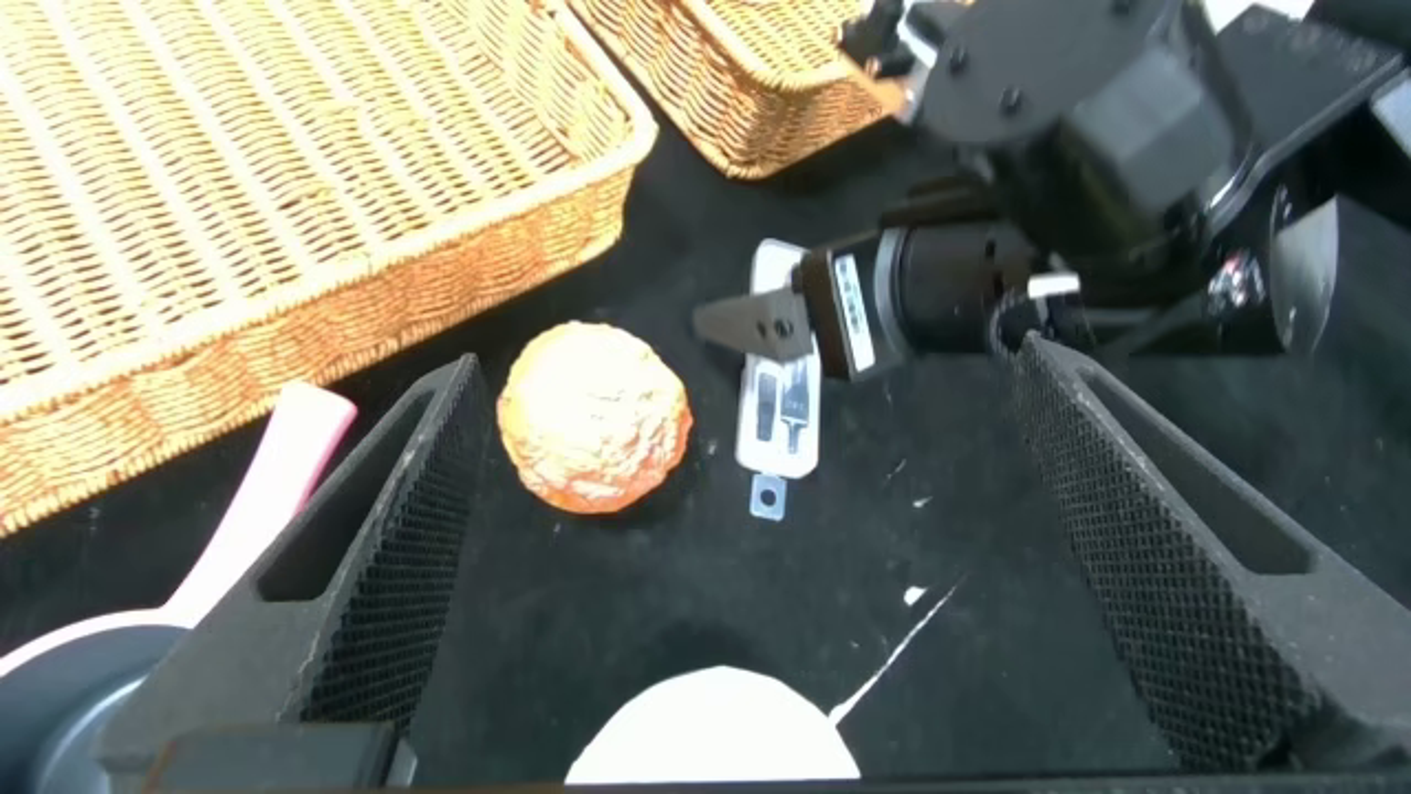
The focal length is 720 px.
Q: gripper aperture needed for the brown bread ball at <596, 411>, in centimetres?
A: I'd put it at 7.3 cm.
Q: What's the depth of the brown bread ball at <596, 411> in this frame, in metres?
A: It's 0.256 m away.
